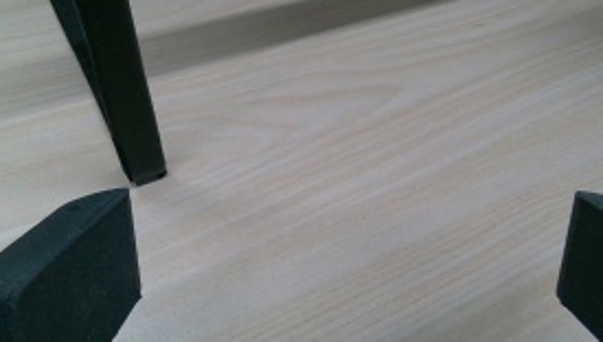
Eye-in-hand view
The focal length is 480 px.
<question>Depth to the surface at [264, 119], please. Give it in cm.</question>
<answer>17.4 cm</answer>
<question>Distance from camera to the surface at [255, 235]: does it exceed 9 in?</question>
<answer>no</answer>
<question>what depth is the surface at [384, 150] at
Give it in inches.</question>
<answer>6.4 in</answer>
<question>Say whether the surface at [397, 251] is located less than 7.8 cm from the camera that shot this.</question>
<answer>no</answer>
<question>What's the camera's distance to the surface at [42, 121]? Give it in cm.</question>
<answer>17.1 cm</answer>
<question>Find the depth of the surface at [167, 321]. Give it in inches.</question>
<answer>4.5 in</answer>
